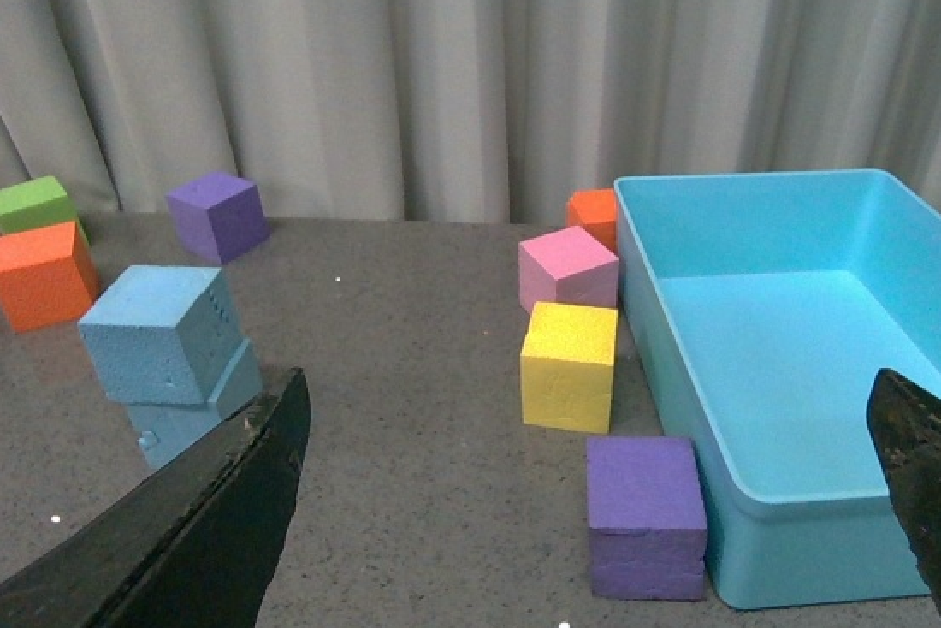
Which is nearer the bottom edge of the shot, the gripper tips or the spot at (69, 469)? the spot at (69, 469)
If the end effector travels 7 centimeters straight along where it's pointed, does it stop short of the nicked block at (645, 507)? yes
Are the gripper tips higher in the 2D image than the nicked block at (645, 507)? yes
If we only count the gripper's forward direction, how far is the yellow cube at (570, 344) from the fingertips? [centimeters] around 26.7 centimeters
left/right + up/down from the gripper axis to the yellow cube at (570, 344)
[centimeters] 2.4 centimeters to the right; 21.0 centimeters down
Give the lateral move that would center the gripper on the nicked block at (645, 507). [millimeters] 54 millimeters to the right
